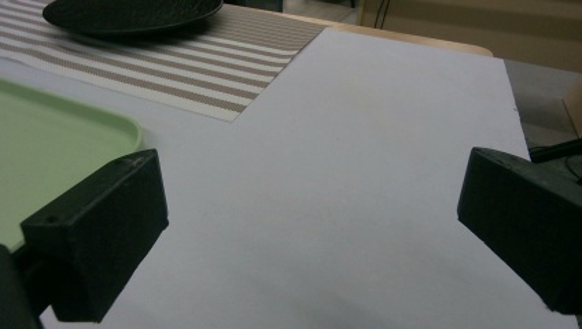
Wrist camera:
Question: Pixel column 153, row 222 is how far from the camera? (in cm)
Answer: 7.9 cm

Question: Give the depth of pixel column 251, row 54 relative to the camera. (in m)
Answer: 0.328 m

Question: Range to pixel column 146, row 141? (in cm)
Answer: 21.2 cm

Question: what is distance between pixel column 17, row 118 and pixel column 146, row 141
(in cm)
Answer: 10.2 cm

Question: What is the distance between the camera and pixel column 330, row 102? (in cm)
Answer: 25.9 cm

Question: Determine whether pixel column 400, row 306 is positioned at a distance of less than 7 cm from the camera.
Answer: nope

